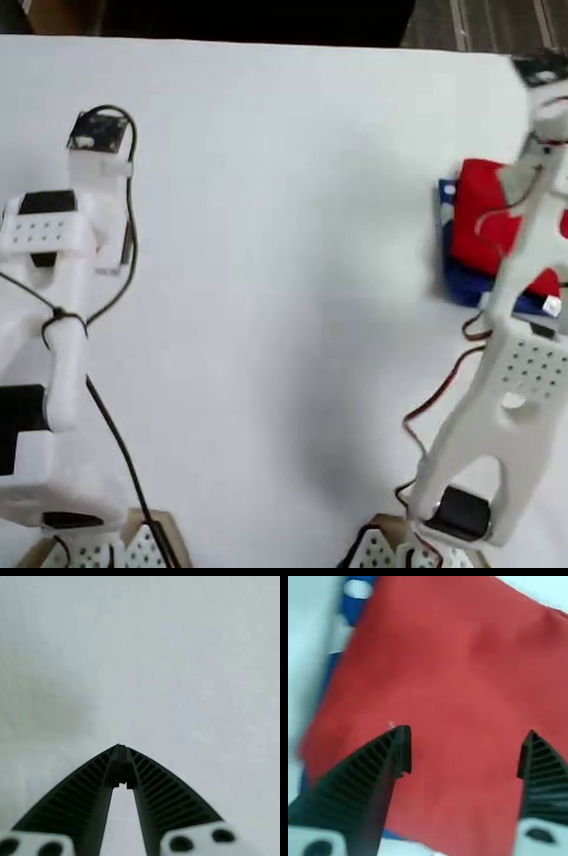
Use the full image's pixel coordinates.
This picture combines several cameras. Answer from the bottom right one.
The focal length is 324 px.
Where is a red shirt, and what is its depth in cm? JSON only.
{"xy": [481, 669], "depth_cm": 19.3}
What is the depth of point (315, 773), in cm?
18.1
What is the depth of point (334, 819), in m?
0.08
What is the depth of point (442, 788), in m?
0.20
